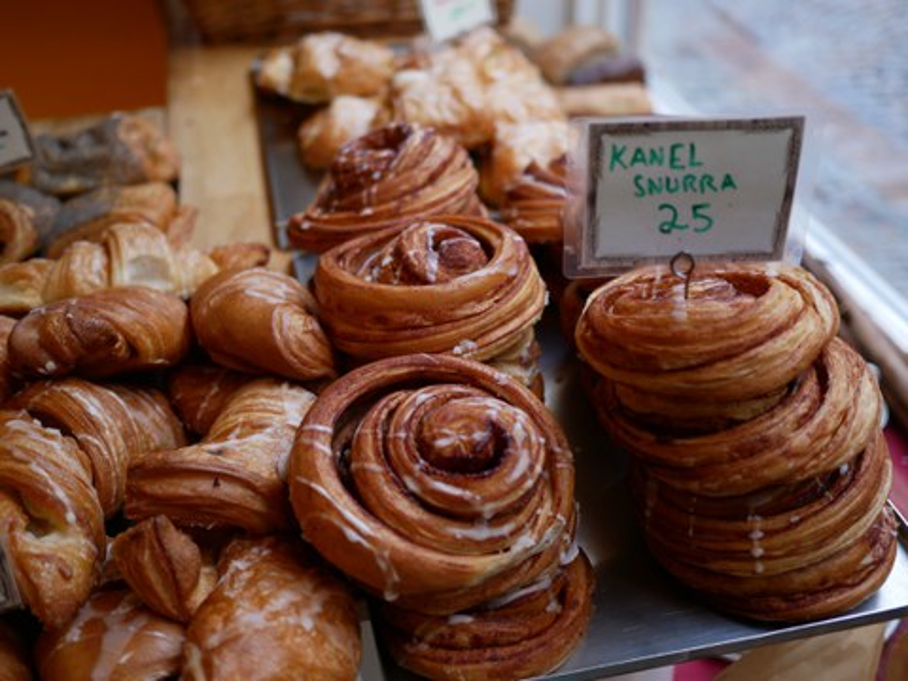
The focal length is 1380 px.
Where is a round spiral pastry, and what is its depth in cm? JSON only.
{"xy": [765, 437], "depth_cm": 58.7}
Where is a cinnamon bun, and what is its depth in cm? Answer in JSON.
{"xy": [386, 186], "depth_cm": 76.8}
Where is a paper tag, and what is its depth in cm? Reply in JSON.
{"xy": [681, 192], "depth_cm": 60.6}
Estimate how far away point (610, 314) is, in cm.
60.7
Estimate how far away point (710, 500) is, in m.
0.616
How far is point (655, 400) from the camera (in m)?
0.606
